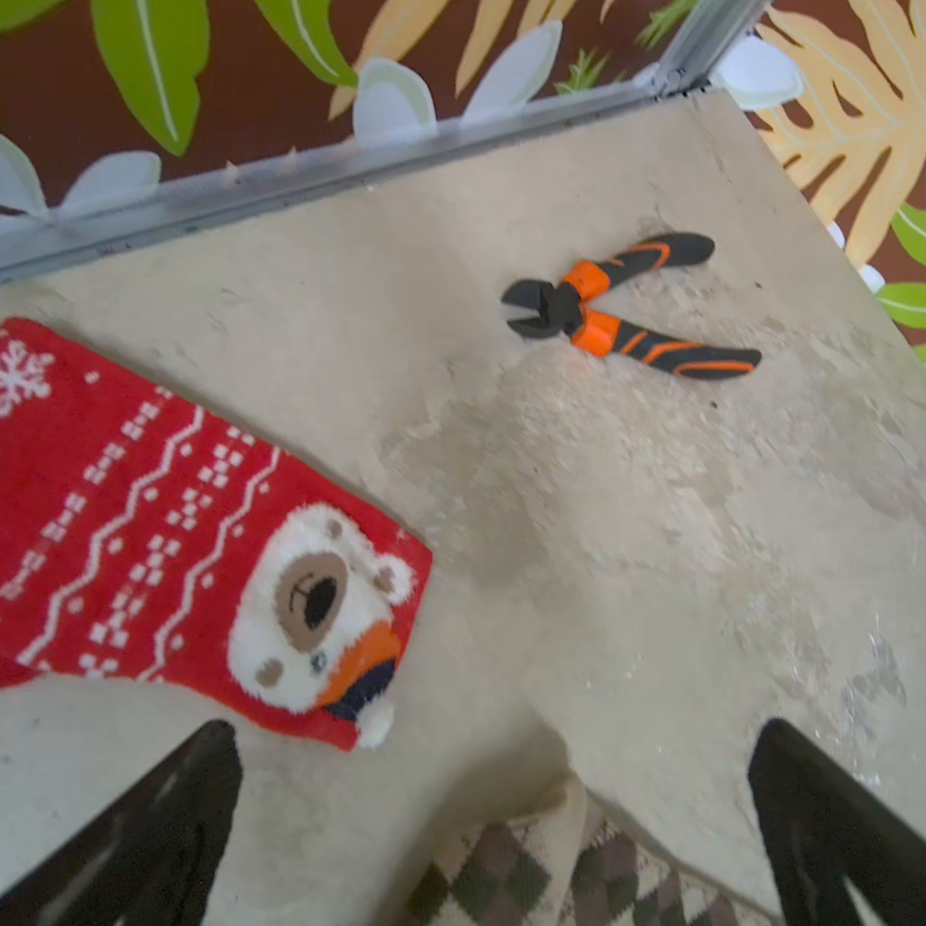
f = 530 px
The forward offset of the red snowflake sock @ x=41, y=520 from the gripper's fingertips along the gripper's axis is 5.7 centimetres.
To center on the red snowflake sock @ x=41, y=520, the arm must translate left.
